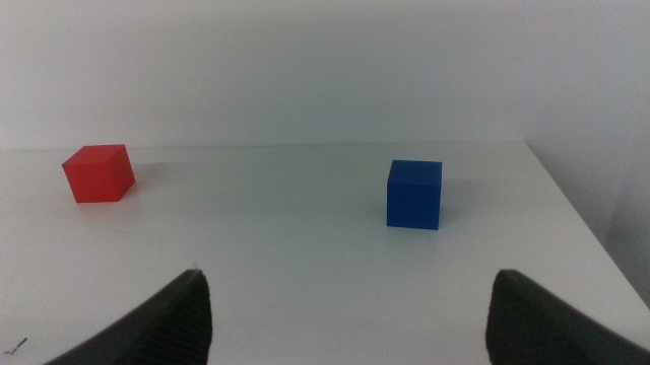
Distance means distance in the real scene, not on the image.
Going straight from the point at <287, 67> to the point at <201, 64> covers 5 inches.
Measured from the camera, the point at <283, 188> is 21 inches away.
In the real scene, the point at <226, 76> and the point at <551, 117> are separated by 17 inches, point to point.
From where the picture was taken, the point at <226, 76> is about 24 inches away.
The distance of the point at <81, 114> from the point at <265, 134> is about 10 inches.
